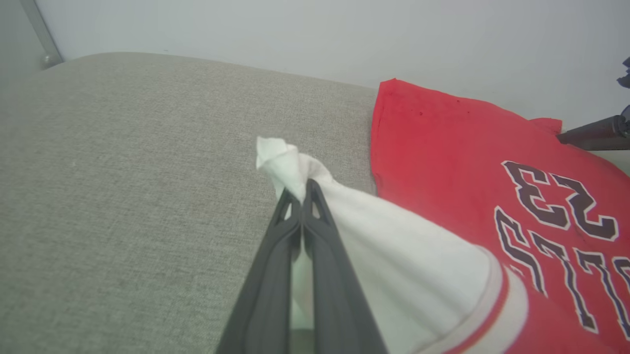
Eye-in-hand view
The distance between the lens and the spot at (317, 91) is 12.3 in.
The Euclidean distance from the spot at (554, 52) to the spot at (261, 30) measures 23.8 in.
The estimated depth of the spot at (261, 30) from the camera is 19.0 in.
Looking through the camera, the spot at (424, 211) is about 7.0 in away.
